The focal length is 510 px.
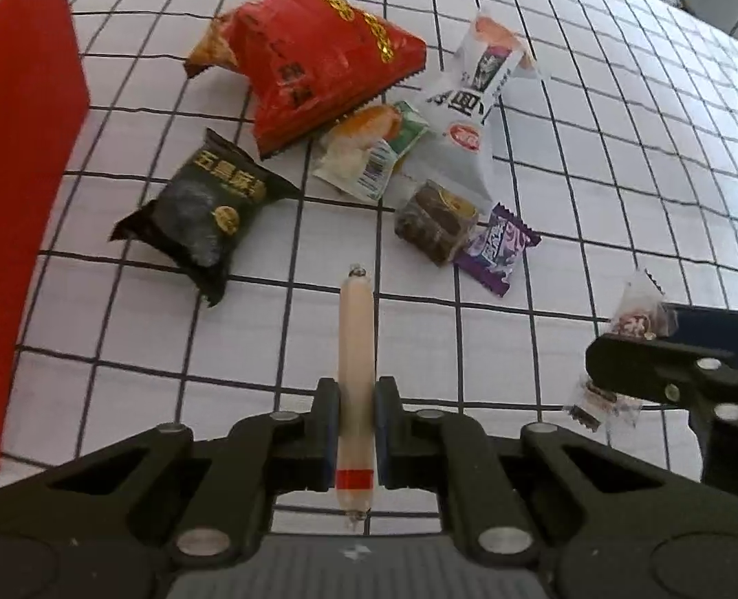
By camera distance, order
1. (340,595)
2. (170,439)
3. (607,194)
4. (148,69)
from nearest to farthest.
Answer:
1. (340,595)
2. (170,439)
3. (148,69)
4. (607,194)

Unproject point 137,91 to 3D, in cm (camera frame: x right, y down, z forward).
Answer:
(-13.0, -11.6, 25.3)

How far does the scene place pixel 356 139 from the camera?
22.4 centimetres

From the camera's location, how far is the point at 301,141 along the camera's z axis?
0.256m

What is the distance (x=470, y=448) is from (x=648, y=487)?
1.35 inches

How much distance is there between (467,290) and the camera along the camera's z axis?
0.782ft

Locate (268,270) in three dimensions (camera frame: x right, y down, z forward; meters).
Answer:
(-0.044, -0.013, 0.223)

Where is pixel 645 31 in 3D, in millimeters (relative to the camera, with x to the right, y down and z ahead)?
(282, -264, 412)

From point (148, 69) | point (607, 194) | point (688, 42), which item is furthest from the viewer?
point (688, 42)

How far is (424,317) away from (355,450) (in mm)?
100

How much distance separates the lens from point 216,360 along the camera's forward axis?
0.658 ft

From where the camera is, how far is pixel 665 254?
0.277 meters

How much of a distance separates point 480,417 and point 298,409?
76mm

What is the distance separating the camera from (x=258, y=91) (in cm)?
22.9

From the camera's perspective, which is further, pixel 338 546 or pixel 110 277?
pixel 110 277

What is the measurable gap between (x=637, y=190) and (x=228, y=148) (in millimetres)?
250

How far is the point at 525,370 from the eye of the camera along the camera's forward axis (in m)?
0.226

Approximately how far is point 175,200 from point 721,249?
33.6 centimetres

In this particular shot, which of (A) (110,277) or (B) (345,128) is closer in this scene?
(A) (110,277)

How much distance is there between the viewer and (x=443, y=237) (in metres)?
0.219

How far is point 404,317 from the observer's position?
22.6 centimetres

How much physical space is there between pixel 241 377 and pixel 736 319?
7.54 inches

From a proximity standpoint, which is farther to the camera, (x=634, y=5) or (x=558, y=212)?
(x=634, y=5)
